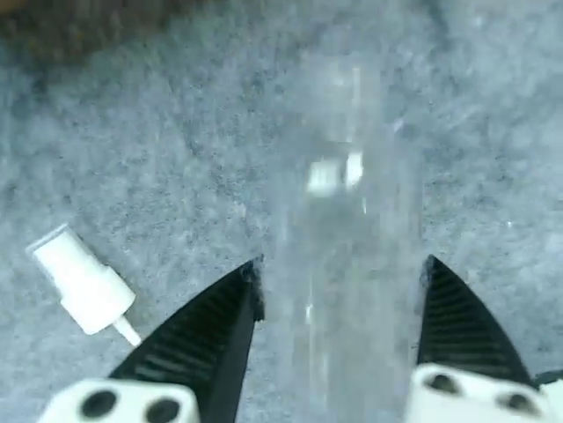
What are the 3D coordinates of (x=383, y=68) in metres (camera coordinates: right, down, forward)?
(0.031, -0.043, 0.121)

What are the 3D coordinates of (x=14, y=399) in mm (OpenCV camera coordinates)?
(-138, 98, 204)

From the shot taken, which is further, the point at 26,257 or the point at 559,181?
the point at 26,257

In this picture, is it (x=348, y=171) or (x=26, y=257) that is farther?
(x=26, y=257)

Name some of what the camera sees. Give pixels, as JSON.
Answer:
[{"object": "capless clear bottle", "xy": [343, 176]}]

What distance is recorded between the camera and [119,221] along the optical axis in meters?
0.15

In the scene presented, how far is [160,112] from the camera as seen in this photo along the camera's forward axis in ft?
0.43

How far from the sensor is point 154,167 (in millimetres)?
140

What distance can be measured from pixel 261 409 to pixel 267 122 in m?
0.14

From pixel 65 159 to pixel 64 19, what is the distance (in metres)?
0.05

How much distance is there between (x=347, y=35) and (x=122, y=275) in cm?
12.3

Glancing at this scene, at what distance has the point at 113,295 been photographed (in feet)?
0.51

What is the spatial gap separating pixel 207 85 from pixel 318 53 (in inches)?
1.42

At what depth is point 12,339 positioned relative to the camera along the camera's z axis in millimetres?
183

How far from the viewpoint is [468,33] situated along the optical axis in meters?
0.12

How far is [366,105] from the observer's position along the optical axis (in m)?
0.13

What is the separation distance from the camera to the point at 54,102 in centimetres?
13.1

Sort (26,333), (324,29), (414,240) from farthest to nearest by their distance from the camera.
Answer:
(26,333) > (414,240) > (324,29)
